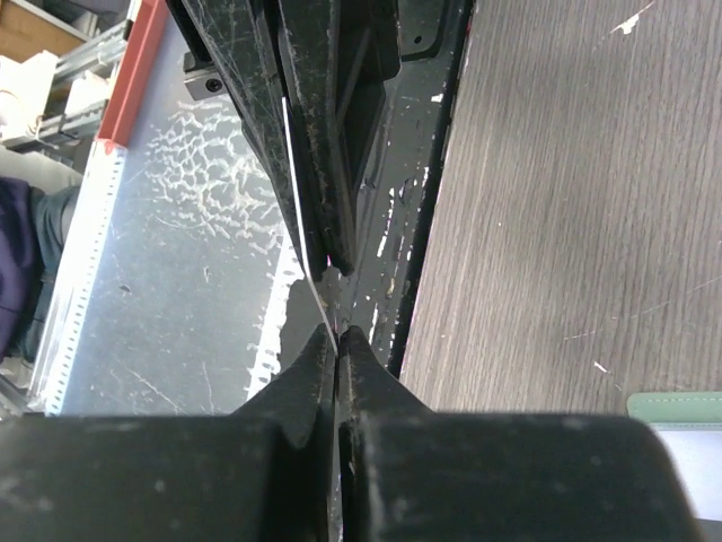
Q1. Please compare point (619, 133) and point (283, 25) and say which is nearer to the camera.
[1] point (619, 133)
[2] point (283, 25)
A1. [2] point (283, 25)

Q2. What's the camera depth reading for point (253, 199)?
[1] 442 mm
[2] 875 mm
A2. [1] 442 mm

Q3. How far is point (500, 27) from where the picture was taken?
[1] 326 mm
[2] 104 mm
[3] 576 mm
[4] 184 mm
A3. [1] 326 mm

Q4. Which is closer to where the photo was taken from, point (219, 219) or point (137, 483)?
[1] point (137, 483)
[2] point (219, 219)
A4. [1] point (137, 483)

